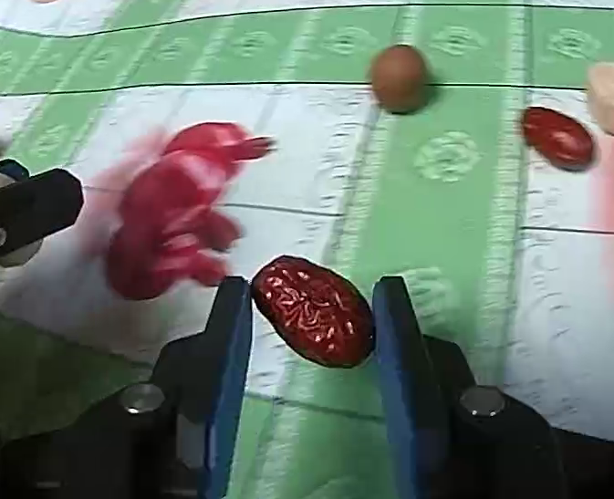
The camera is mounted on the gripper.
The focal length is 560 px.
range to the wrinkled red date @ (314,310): 11.5 cm
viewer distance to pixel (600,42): 19.9 cm
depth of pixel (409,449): 7.7 cm
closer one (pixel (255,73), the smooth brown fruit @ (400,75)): the smooth brown fruit @ (400,75)
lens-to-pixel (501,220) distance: 17.0 cm
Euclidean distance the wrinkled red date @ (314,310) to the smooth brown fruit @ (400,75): 11.0 cm
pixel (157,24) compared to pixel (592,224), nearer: pixel (592,224)
